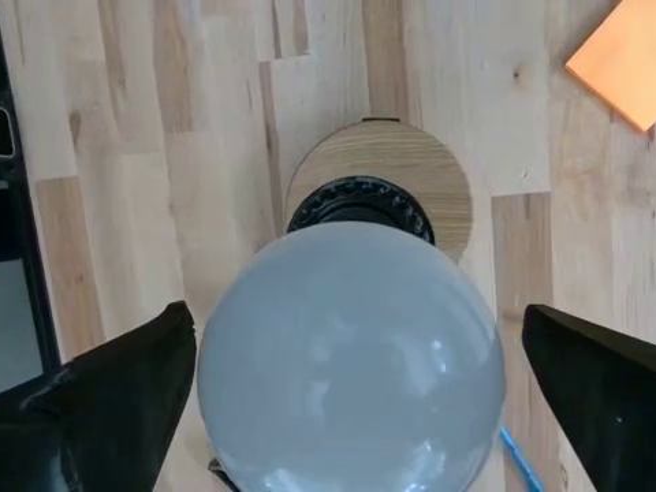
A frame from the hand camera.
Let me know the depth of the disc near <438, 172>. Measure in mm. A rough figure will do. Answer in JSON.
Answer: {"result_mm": 319}
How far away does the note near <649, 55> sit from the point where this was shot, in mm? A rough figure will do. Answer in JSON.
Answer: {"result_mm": 311}
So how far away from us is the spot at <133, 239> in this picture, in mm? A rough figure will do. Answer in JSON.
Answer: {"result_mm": 394}
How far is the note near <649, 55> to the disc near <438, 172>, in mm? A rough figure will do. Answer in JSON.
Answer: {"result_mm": 168}
